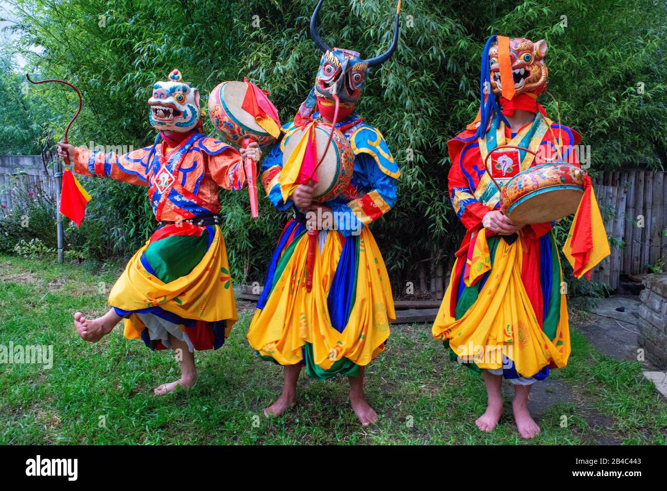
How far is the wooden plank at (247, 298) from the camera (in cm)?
489.1
